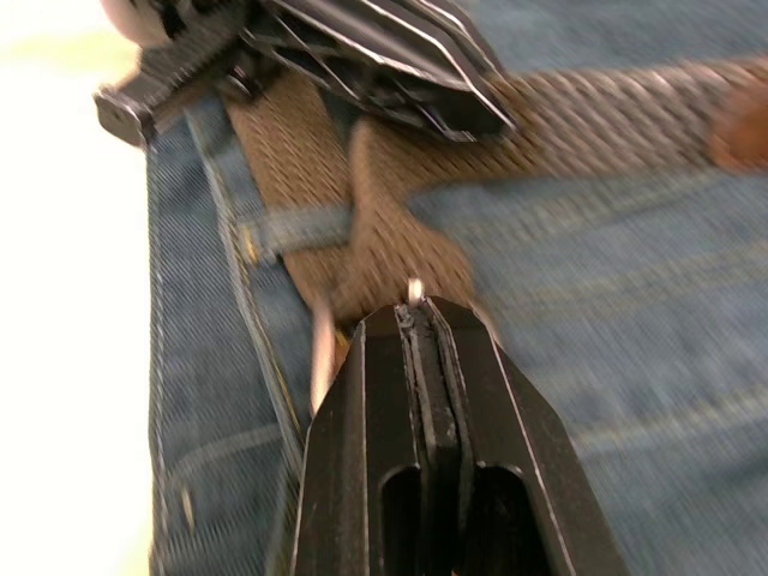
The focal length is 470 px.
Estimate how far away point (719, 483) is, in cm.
9.3
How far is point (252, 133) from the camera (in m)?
0.143
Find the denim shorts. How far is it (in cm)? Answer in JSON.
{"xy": [622, 285], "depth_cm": 11.7}
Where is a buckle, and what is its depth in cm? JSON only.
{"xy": [412, 63], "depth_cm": 10.6}
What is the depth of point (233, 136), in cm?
15.1
